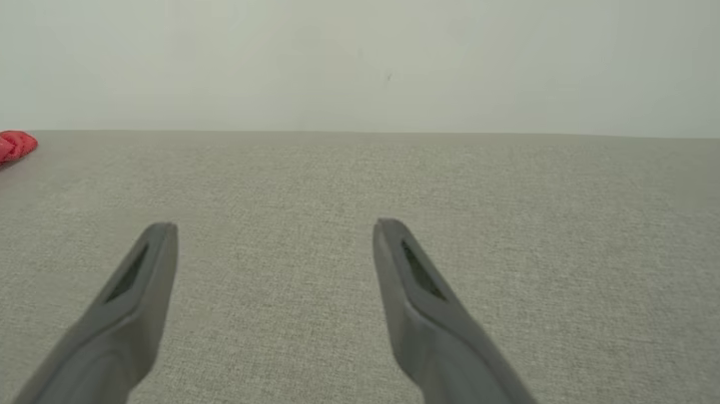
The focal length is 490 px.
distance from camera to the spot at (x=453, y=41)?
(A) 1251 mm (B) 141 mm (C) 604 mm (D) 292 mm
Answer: C
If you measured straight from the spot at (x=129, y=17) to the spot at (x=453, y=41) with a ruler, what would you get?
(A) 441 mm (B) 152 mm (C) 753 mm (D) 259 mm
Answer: A
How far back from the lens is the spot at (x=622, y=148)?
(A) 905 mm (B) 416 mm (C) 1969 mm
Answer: B
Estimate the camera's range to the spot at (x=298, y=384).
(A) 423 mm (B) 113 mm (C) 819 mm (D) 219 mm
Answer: D
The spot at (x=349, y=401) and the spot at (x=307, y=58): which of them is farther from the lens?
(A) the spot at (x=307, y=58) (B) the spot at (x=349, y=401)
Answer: A
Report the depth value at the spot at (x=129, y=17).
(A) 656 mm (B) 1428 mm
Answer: A
